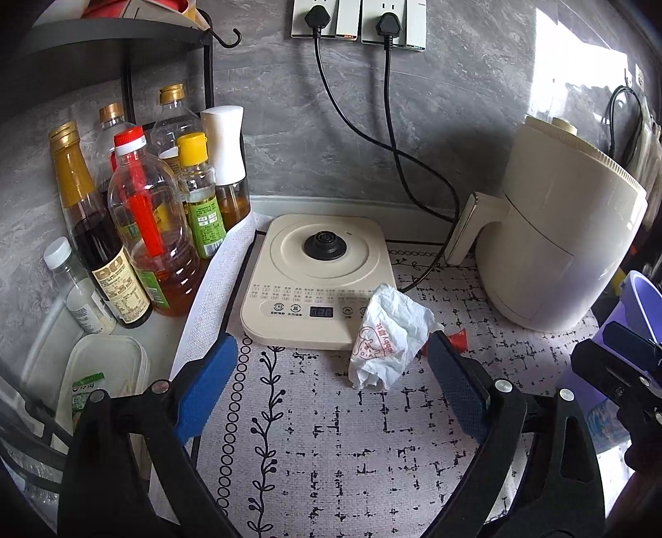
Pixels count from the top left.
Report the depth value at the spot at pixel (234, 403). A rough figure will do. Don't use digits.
twenty centimetres
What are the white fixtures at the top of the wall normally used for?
Supplying electrical power to appliances
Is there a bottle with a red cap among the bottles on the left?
Yes, there is.
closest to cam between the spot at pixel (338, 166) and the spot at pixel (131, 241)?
the spot at pixel (131, 241)
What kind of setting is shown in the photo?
The photo shows a kitchen countertop against a grey tiled or marbled wall.
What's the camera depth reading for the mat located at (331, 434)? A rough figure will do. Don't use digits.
nineteen centimetres
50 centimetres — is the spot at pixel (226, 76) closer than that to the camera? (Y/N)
Y
